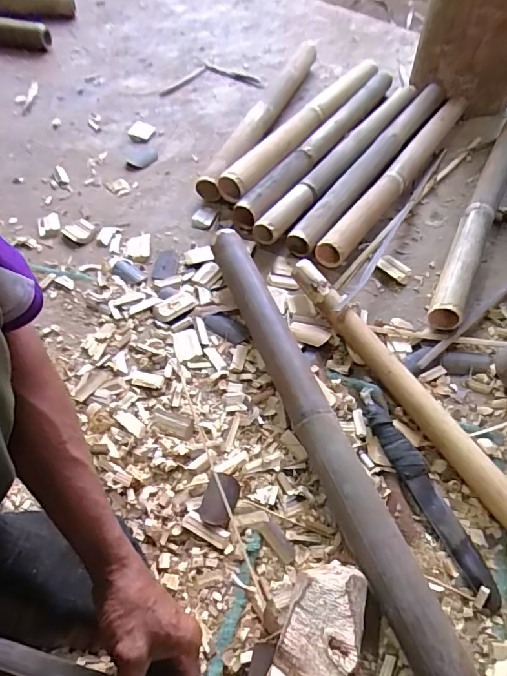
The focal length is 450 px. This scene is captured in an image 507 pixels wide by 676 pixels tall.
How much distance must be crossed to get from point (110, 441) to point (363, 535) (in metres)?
0.329

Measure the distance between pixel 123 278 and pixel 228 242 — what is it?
0.601ft

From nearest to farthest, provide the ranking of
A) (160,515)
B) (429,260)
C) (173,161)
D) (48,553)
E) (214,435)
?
(48,553) → (160,515) → (214,435) → (429,260) → (173,161)

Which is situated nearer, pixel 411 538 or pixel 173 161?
pixel 411 538

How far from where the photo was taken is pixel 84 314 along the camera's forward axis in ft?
2.325

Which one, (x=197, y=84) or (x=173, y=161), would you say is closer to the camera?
(x=173, y=161)

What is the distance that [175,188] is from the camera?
0.899 metres

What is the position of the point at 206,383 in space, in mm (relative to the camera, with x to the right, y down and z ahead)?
(-66, 65, 635)

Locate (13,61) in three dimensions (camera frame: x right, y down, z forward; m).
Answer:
(-0.588, -0.675, 1.172)

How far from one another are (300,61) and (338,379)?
0.821m

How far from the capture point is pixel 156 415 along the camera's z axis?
0.601 meters

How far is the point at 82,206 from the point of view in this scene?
2.825ft

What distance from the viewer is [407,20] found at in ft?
5.698

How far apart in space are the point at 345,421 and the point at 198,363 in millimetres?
223

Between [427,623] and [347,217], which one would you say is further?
[347,217]

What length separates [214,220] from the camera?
2.782 ft

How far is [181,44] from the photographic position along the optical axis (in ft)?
4.292

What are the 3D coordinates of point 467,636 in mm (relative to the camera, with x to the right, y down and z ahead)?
(225, 315, 448)

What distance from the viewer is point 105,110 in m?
1.065

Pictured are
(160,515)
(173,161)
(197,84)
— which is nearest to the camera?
(160,515)

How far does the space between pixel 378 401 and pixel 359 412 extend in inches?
1.22

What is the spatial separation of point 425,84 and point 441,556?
3.326ft

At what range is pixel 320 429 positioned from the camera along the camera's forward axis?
528mm
